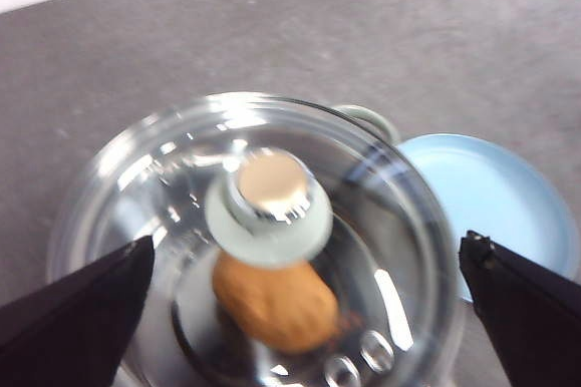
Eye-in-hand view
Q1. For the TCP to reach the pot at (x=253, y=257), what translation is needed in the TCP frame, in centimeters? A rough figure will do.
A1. Left 3 cm, down 7 cm, forward 10 cm.

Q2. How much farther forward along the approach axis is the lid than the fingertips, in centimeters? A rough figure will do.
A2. Around 18 cm.

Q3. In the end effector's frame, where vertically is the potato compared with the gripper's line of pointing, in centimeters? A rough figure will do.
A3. Down 12 cm.

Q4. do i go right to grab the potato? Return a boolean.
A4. False

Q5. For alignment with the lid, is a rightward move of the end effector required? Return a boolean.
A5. False

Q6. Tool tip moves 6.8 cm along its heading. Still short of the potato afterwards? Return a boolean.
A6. True

